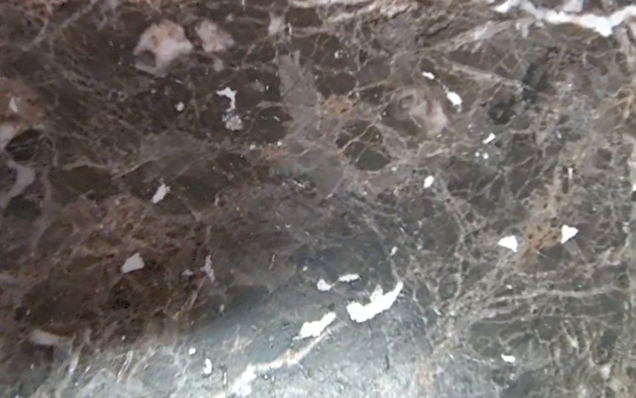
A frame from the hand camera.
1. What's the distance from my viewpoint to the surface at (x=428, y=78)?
Roughly 6.5 in.
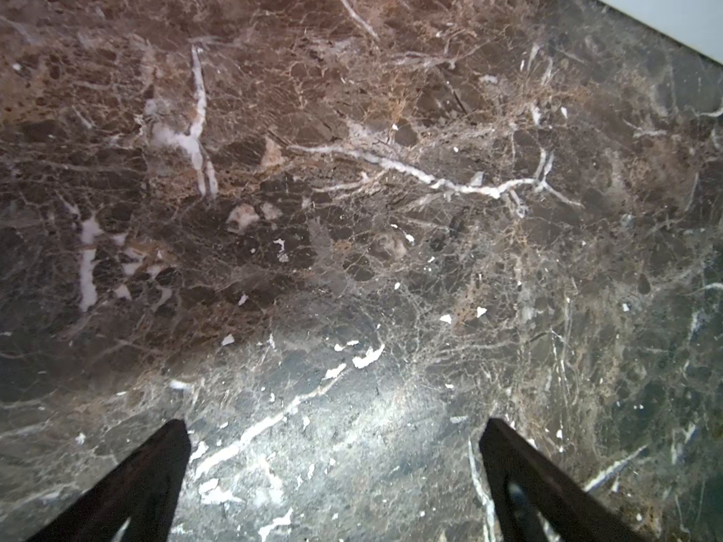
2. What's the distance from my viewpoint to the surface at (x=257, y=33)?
Roughly 6.0 in.
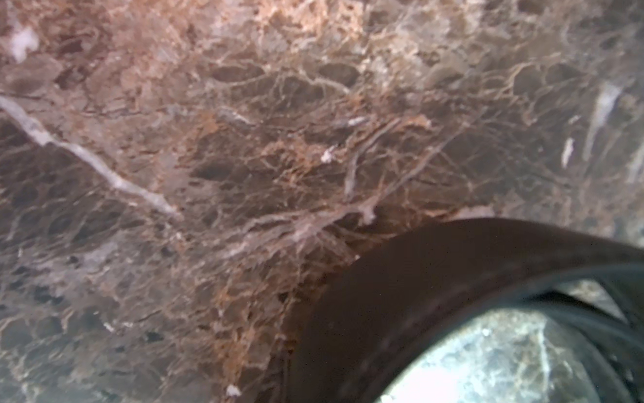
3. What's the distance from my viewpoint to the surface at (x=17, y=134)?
Roughly 3.1 in.
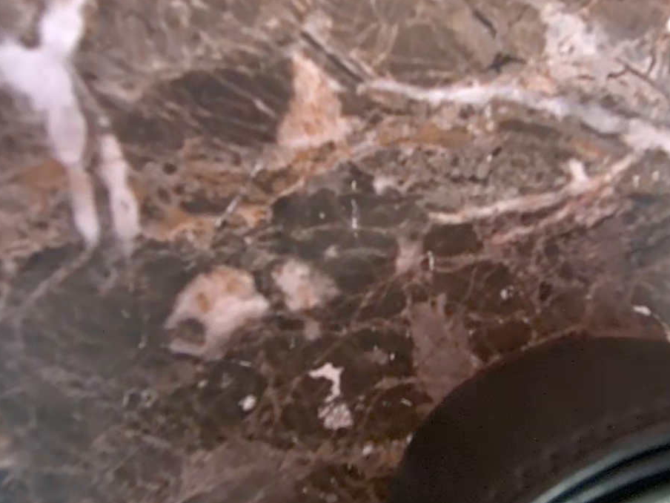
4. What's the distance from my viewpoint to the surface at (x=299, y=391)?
Roughly 3.6 in.
